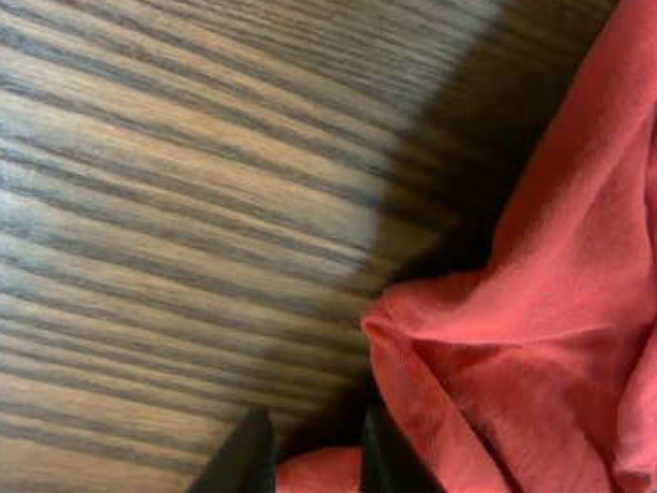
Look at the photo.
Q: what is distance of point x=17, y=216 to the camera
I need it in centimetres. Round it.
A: Looks like 12cm.
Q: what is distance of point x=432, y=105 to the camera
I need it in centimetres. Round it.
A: Looks like 12cm.
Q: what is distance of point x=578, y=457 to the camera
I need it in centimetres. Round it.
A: Looks like 16cm.
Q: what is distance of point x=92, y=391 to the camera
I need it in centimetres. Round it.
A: Looks like 14cm.
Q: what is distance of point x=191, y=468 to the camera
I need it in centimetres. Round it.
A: Looks like 16cm.
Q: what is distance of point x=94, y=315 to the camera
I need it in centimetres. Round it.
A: Looks like 13cm.
